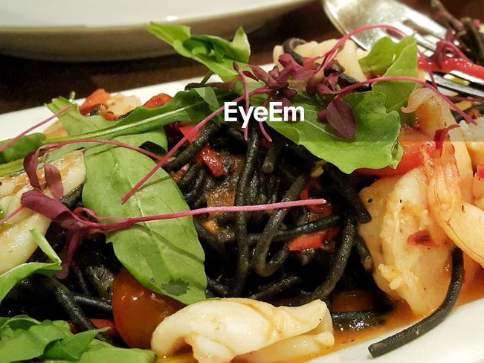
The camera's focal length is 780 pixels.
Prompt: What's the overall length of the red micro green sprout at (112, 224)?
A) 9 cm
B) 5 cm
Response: A) 9 cm

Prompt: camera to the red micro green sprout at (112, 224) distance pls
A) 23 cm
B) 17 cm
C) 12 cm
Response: A) 23 cm

